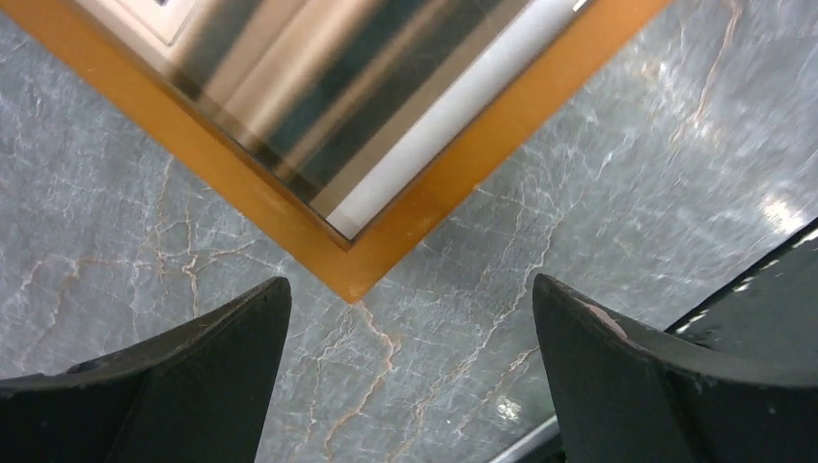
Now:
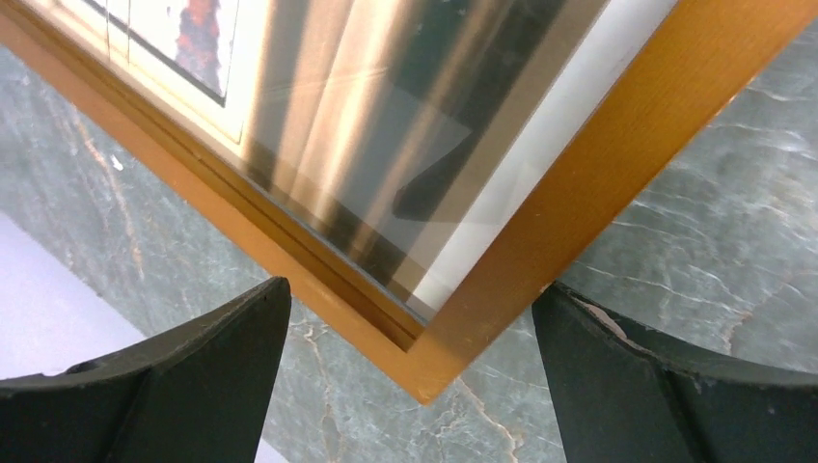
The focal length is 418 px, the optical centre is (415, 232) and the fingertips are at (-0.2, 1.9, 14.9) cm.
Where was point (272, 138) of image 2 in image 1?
[217, 49]
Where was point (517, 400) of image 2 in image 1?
[403, 307]
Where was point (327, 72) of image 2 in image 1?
[302, 4]
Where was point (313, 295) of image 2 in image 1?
[258, 202]
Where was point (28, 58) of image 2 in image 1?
out of view
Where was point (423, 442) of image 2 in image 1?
[301, 368]
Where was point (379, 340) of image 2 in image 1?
[320, 243]
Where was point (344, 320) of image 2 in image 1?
[289, 226]
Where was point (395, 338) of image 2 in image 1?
[335, 239]
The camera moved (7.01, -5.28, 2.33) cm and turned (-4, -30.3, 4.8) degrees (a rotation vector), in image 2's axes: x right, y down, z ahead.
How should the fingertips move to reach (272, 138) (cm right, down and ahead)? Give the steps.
Match in image 1: (217, 49)
Lens distortion: small
Corrected for the turn = (217, 49) rotated by (4, 30.3, -4.8) degrees = (434, 41)
Parallax in x = 434 - 272 = 162 px
Pixels from centre = 434 - 415 = 19 px
Depth = (focal length * move right - pixels from centre * move ahead) / parallax = (418 * 7.01 - 19 * 2.33) / 162 = (2930.18 - 44.27) / 162 = 2885.91 / 162 = 17.8 cm
Right of the camera = (x - centre x) * depth / focal length = (272 - 415) * 17.8 / 418 = -6.1 cm
Down from the camera = (y - centre y) * depth / focal length = (138 - 232) * 17.8 / 418 = -4.0 cm
Offset = (right, down, depth) - fingertips = (-6.1, -4.0, 17.8) - (-0.2, 1.9, 14.9) = (-5.9, -5.9, 2.9) cm
Between the fingers? no
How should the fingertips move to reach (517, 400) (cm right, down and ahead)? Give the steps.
Match in image 1: (403, 307)
Lens distortion: small
Corrected for the turn = (403, 307) rotated by (4, 30.3, -4.8) degrees = (648, 276)
Parallax in x = 648 - 517 = 131 px
Pixels from centre = 648 - 415 = 233 px
Depth = (focal length * move right - pixels from centre * move ahead) / parallax = (418 * 7.01 - 233 * 2.33) / 131 = (2930.18 - 542.89) / 131 = 2387.29 / 131 = 18.2 cm
Right of the camera = (x - centre x) * depth / focal length = (517 - 415) * 18.2 / 418 = 4.4 cm
Down from the camera = (y - centre y) * depth / focal length = (400 - 232) * 18.2 / 418 = 7.3 cm
Offset = (right, down, depth) - fingertips = (4.4, 7.3, 18.2) - (-0.2, 1.9, 14.9) = (4.6, 5.4, 3.3) cm
Between the fingers? no
